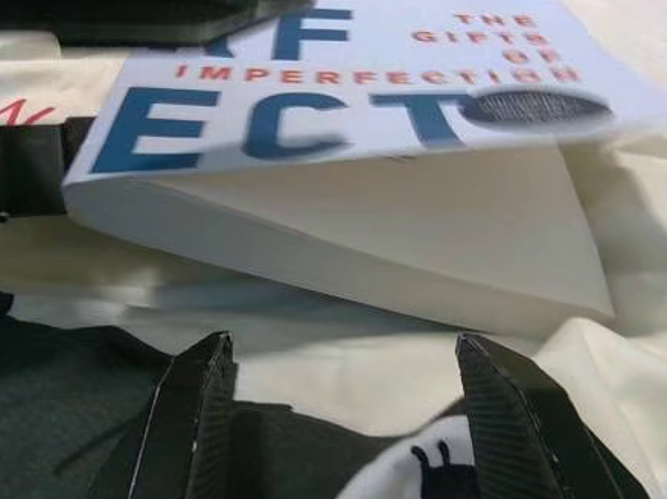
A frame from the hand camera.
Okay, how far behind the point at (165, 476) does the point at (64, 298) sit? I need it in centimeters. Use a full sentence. How much farther the point at (64, 298) is than the point at (165, 476) from the camera: 7.9 cm.
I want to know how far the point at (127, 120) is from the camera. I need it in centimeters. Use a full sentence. From the viewpoint of this photo, the point at (127, 120) is 14.1 cm away.
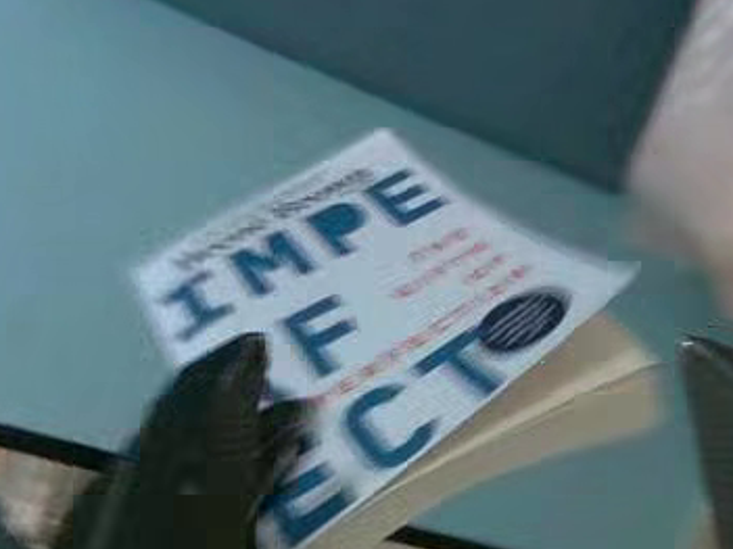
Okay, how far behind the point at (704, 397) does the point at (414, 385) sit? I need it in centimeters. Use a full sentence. How much farther the point at (414, 385) is than the point at (704, 397) from the camera: 16.8 cm.
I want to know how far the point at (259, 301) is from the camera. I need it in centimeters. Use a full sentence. From the viewpoint of this photo, the point at (259, 301) is 34.7 cm away.
